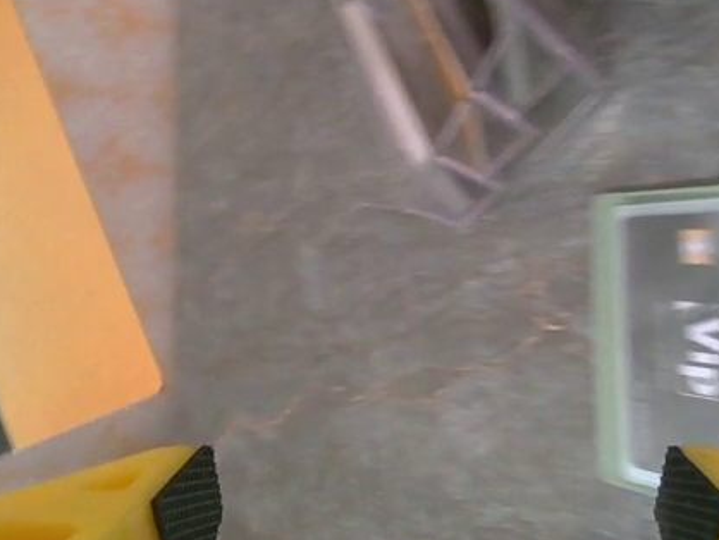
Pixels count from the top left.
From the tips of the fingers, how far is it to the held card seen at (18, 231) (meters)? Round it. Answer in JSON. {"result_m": 0.10}
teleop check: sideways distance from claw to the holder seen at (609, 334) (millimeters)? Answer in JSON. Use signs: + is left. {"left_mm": -63}
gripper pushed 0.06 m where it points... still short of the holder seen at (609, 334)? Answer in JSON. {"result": true}
